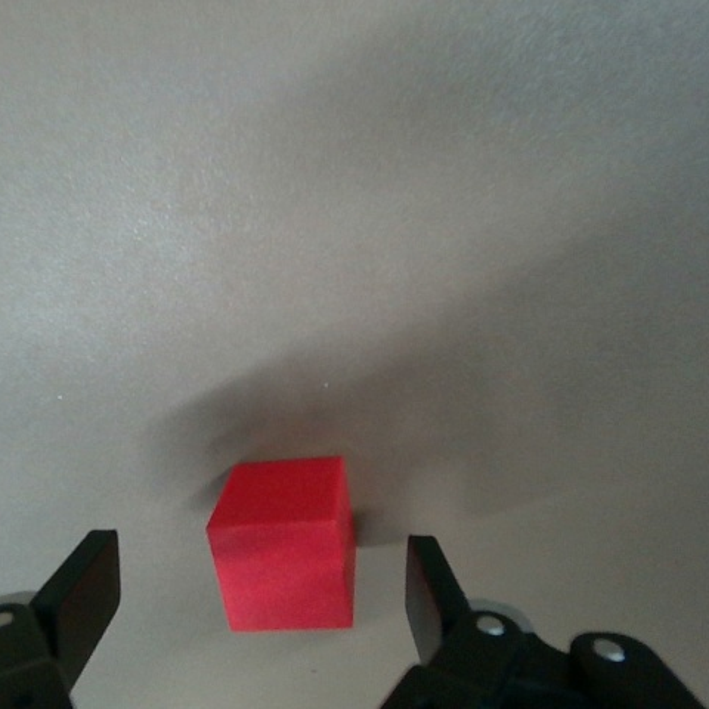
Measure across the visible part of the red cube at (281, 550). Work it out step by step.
Real span ≈ 4.9 cm
Edge pixels: (276, 462), (287, 629)
Span in pixels = √((287 - 276)² + (629 - 462)²) = 167 px
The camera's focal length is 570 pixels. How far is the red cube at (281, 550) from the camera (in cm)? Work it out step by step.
Depth = focal length · real span / span in pixels = 570 · 4.9 / 167 = 16.7 cm
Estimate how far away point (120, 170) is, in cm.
16.2
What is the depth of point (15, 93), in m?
0.159
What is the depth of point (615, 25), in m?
0.138
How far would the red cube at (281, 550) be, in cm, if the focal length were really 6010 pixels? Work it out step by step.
Depth = focal length · real span / span in pixels = 6010 · 4.9 / 167 = 176.3 cm
